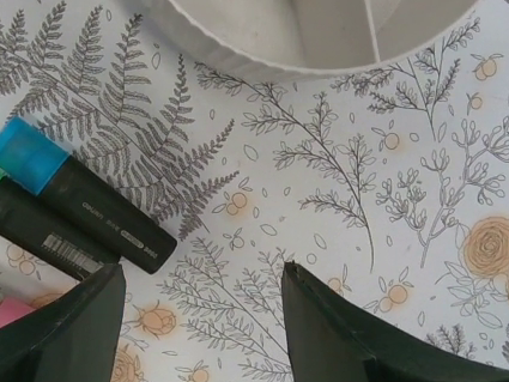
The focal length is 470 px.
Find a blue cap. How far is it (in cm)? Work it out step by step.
Location: (20, 151)
Opposite edges: (9, 176), (41, 134)
Size in the image = sqrt((41 - 9)^2 + (176 - 134)^2) = 53 px
True size ≈ 2.7 cm
Depth = focal length * true size / size in the image = 470 * 2.7 / 53 = 23.9 cm
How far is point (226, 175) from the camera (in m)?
0.260
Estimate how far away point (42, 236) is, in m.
0.240
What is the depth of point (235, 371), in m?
0.285
